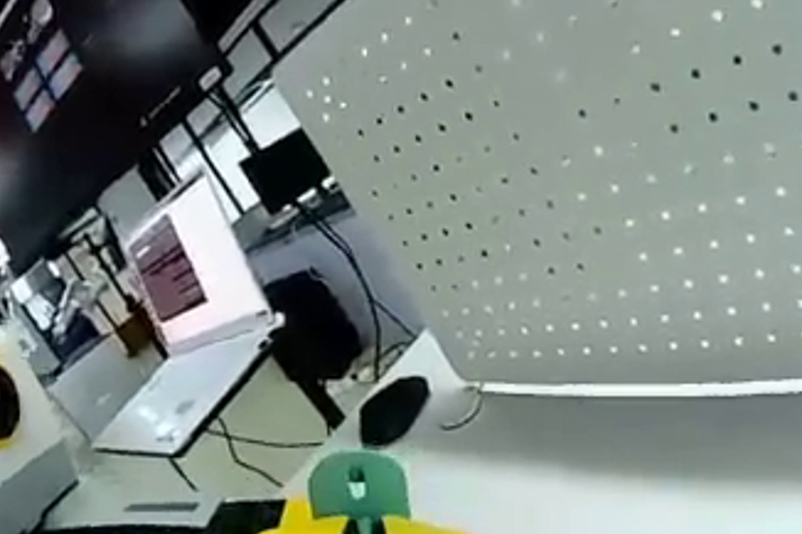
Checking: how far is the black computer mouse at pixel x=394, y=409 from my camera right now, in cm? 56.3 centimetres
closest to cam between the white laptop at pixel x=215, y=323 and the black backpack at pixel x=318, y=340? the white laptop
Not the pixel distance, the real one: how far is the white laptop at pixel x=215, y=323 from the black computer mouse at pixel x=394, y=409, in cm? 36.9 centimetres
